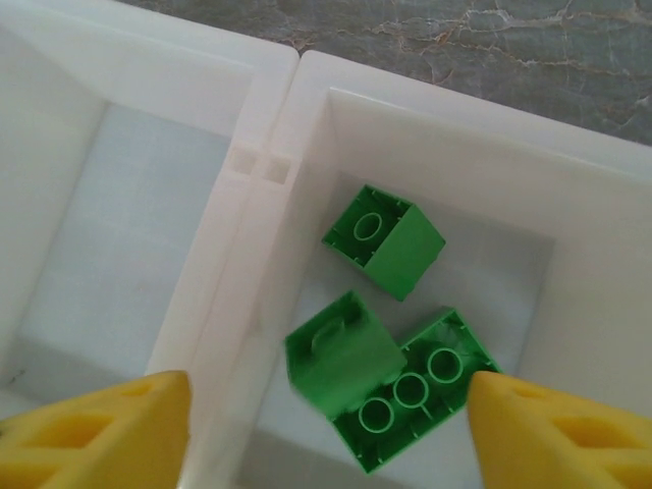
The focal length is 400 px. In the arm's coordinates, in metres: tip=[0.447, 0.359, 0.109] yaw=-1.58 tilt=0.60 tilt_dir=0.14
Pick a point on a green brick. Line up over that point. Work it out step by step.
Green brick: at (383, 233)
Where the gripper would land: (344, 360)
Offset right in the image: about 0.015 m
Offset up in the image: about 0.045 m
Image right, in the arm's axes = (cos(yaw), sin(yaw)) = (cos(-1.58), sin(-1.58)) = (-0.009, -1.000)
Image up, in the arm's axes = (-sin(yaw), cos(yaw)) = (1.000, -0.009)
Move = offset right * image right + offset up * image up = 0.015 * (-0.009, -1.000) + 0.045 * (1.000, -0.009) = (0.045, -0.015) m
New position = tip + move = (0.447, 0.359) + (0.045, -0.015) = (0.492, 0.344) m
Distance to move = sqrt(0.045^2 + (-0.015)^2) = 0.047 m
Already lined up (within 0.02 m)? 0.047 >= 0.02, so no
